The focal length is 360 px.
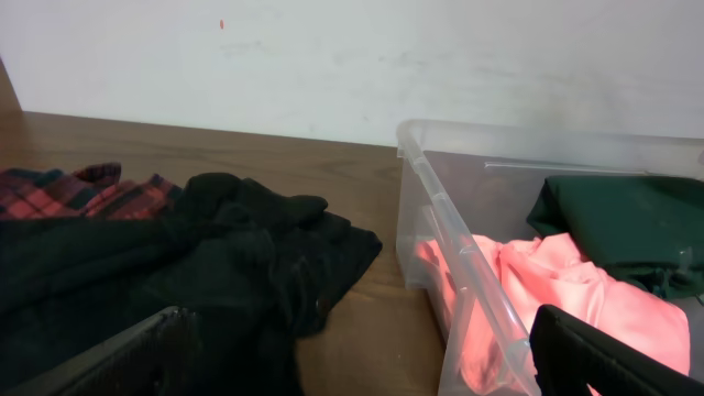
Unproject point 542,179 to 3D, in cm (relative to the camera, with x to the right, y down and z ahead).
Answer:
(20.1, -2.0, 38.0)

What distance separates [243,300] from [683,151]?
472 millimetres

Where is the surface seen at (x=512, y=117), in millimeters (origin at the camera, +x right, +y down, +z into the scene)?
(260, -135, 589)

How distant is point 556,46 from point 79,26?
2.358ft

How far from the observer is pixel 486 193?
0.382 m

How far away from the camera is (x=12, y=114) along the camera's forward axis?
579 millimetres

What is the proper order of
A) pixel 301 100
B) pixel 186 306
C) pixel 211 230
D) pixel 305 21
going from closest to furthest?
1. pixel 186 306
2. pixel 211 230
3. pixel 305 21
4. pixel 301 100

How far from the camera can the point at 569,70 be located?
549 millimetres

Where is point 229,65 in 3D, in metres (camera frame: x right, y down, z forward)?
(-0.196, -0.209, 0.556)

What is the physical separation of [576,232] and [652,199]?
10.3 cm

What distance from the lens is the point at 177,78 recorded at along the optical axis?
1.865ft

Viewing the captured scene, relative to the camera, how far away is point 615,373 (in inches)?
2.56

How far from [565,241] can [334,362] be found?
0.758 feet

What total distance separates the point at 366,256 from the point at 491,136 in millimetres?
172

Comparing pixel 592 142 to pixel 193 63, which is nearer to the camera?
pixel 592 142

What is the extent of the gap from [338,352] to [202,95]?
482mm

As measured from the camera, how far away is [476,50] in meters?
0.537

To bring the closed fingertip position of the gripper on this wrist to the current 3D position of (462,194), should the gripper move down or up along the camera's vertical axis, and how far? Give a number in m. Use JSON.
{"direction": "up", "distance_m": 0.039}

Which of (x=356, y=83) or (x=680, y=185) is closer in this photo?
(x=680, y=185)

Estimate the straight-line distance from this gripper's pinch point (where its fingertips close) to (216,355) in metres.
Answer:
0.139

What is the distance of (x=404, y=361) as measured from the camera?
0.902ft

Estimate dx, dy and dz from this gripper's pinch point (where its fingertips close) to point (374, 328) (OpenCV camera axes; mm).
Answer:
(17, 74, 203)

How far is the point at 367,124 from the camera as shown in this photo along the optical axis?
23.65 inches

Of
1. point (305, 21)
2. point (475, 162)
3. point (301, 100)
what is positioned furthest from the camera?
point (301, 100)

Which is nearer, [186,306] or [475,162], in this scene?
[186,306]

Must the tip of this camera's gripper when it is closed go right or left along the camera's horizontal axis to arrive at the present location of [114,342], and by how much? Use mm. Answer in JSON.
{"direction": "left", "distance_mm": 47}

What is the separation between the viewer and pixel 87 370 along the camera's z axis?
0.203 feet
